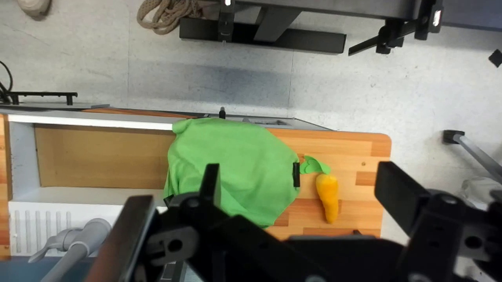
Q: Please tell me the depth of the grey tap as seen from the camera.
[A] 12 inches [B] 7 inches [C] 21 inches
A: [C] 21 inches
Q: Tell me the distance between the yellow carrot seen at x=329, y=196 and the wooden counter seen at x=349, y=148.
[A] 2 inches [B] 4 inches [C] 8 inches [D] 1 inch
A: [B] 4 inches
Q: Is the yellow carrot more than 2 inches in width?
[A] No [B] Yes
A: [A] No
Q: Not the pixel distance, the real one: how far is the white sink seen at x=93, y=121 from the green cloth seen at x=243, y=160?
[A] 56 inches [B] 20 inches [C] 33 inches [D] 12 inches
A: [D] 12 inches
